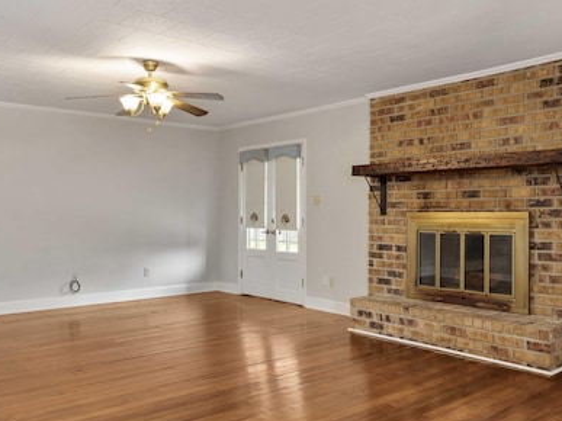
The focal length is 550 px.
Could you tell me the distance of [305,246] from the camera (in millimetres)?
6892

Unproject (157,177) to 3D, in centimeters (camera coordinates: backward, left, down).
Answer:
(-765, 172, -46)

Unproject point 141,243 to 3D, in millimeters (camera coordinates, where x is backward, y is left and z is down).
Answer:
(-7475, 1900, 442)

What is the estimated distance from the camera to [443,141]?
17.6 ft

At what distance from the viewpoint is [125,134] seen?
7.31 metres

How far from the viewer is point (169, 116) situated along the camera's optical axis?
284 inches

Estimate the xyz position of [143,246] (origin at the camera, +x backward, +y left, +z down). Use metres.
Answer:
(-7.49, 1.88, 0.48)

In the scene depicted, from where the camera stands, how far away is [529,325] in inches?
166

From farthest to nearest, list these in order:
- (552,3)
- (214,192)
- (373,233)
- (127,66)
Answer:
(214,192) → (373,233) → (127,66) → (552,3)

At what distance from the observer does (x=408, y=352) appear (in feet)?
15.4

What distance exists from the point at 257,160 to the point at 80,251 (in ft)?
8.61

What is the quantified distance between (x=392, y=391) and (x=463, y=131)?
8.64 feet

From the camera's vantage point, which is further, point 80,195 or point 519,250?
point 80,195

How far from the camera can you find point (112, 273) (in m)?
7.20

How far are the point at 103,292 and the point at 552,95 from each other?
5538 mm

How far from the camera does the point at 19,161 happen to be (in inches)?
253

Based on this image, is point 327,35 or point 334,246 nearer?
point 327,35

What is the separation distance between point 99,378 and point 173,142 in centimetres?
444

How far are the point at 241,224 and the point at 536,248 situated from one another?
13.8 feet

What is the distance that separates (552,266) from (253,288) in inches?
162

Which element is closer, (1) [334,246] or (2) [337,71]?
(2) [337,71]

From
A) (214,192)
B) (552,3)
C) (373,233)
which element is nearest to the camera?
(552,3)

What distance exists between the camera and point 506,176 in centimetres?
489
